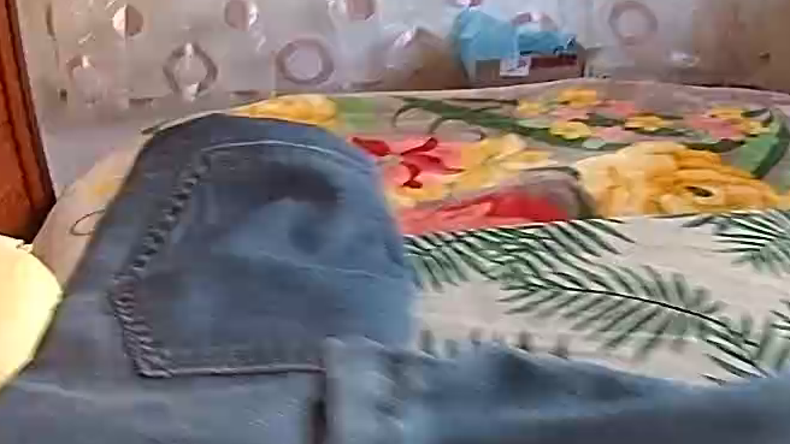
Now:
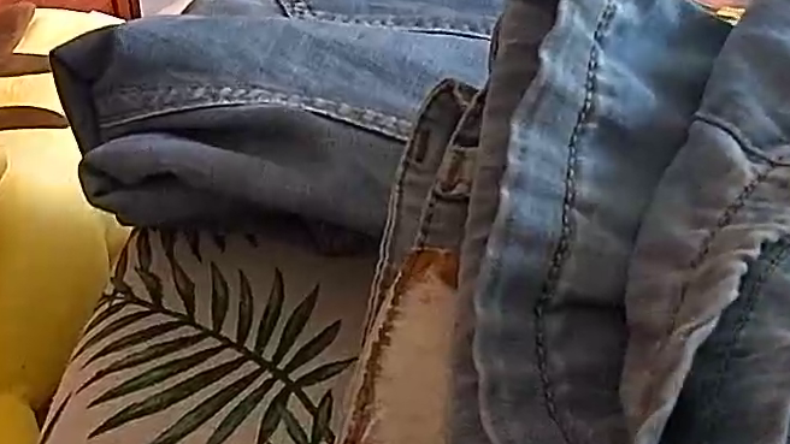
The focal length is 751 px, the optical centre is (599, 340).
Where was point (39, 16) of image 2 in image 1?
out of view
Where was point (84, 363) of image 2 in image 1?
out of view
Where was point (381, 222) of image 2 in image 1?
out of view
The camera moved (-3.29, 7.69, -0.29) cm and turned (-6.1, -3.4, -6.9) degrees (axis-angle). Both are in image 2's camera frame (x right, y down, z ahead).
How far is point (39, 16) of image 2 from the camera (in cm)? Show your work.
In image 1: out of view, so can't triangulate
Depth ≈ 42.3 cm
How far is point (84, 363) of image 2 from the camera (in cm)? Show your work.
In image 1: out of view, so can't triangulate
Depth ≈ 16.7 cm
